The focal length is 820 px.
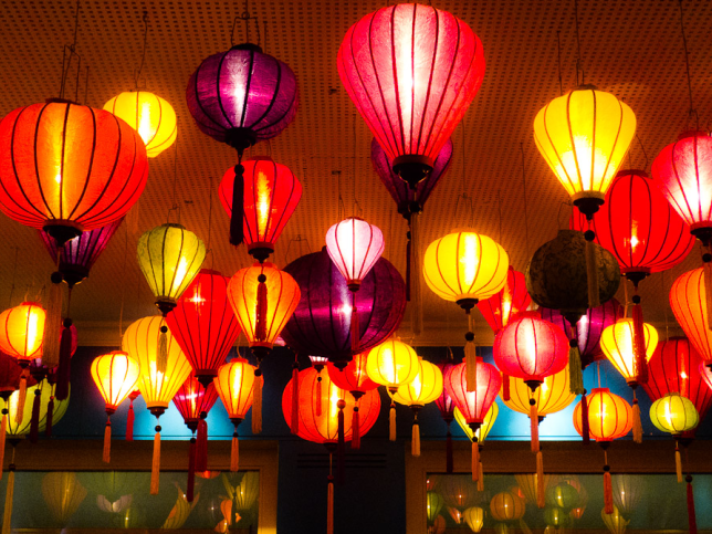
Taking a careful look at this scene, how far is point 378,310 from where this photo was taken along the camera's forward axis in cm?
346

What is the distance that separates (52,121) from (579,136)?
1.54 metres

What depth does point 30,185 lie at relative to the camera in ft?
7.34

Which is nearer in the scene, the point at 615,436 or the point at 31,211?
the point at 31,211

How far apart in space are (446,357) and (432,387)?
57.2 inches

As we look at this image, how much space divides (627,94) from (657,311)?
283 cm

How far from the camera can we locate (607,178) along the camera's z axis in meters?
2.49

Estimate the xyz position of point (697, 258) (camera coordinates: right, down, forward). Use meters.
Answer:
(2.10, -0.05, 5.02)

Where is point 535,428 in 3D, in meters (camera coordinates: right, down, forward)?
(0.75, 0.68, 3.41)

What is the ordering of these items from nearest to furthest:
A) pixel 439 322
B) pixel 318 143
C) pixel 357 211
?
pixel 318 143, pixel 357 211, pixel 439 322

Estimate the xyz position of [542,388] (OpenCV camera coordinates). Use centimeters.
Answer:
(101, 66, 443)

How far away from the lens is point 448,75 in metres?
2.14

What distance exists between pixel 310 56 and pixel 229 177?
574 mm

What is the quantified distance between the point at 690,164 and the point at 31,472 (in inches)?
214

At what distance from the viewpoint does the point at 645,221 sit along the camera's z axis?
299 cm

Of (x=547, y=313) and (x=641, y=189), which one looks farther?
(x=547, y=313)

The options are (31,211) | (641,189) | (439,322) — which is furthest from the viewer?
(439,322)

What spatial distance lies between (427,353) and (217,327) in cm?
281

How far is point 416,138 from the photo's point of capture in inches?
85.2

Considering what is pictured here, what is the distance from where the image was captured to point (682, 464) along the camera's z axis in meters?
6.04

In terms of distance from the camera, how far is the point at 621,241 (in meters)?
3.00

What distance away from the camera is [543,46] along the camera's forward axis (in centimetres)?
315

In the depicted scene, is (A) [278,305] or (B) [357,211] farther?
(B) [357,211]
